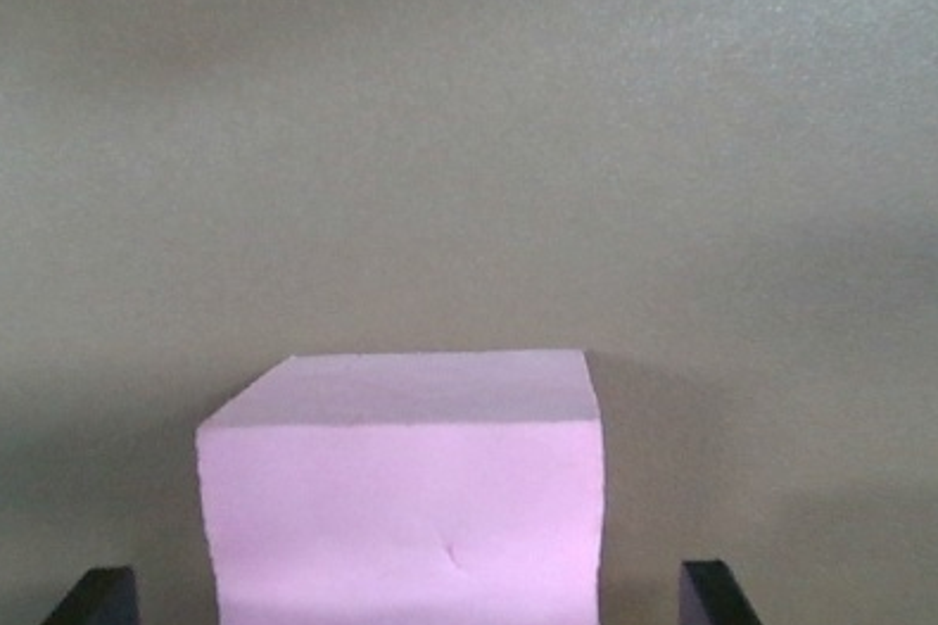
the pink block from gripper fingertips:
32mm
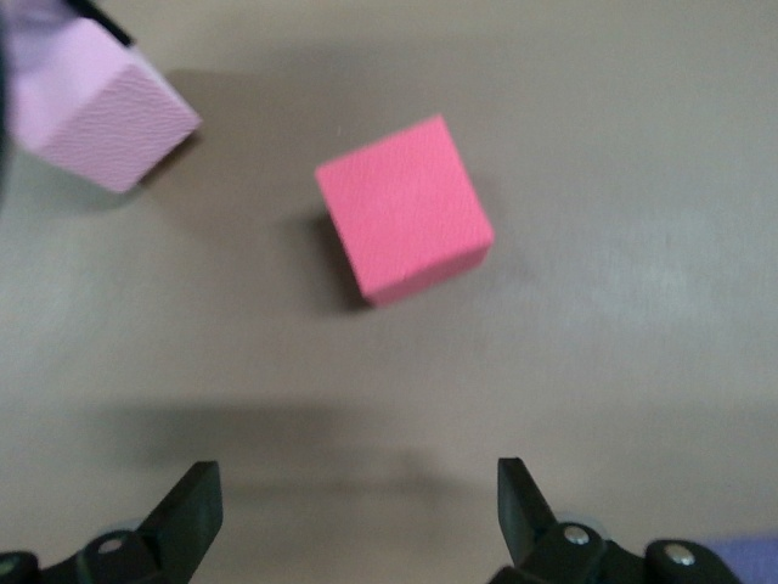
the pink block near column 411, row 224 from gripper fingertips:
96mm
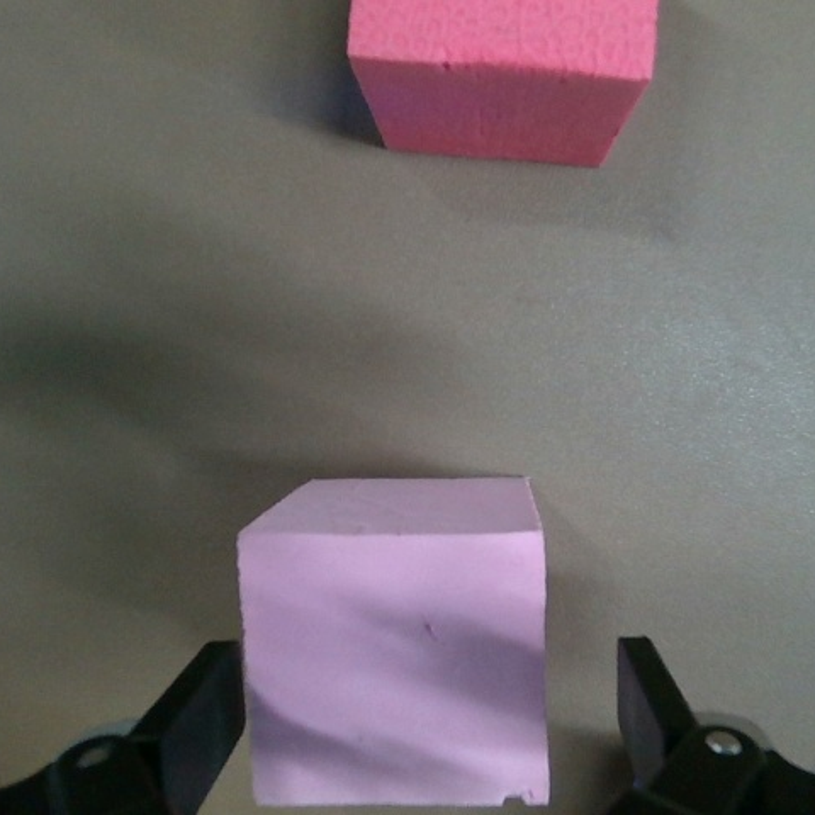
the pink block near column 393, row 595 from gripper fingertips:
43mm
